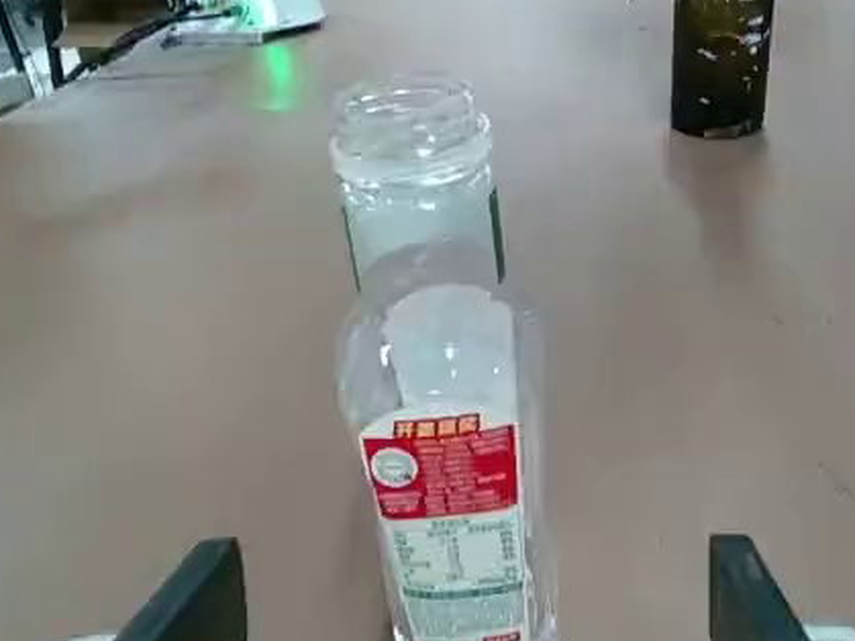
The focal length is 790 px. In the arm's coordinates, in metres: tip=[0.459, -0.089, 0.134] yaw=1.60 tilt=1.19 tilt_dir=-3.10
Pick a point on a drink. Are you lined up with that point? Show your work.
Drink: pixel (441, 466)
Going straight down, the gripper lands: below the picture
Gap right in the picture ≈ -0.015 m
Gap up in the picture ≈ 0.052 m
Picture right, in the arm's axes = (cos(yaw), sin(yaw)) = (cos(1.60), sin(1.60)) = (-0.029, 1.000)
Picture up, in the arm's axes = (-sin(yaw), cos(yaw)) = (-1.000, -0.029)
Move = gap right * picture right + gap up * picture up = -0.015 * (-0.029, 1.000) + 0.052 * (-1.000, -0.029) = (-0.052, -0.017) m
Target = tip + move = (0.459, -0.089) + (-0.052, -0.017) = (0.407, -0.106) m
Length of the move = sqrt((-0.052)^2 + (-0.017)^2) = 0.055 m
Lined up (within 0.02 m)? 0.055 >= 0.02, so no
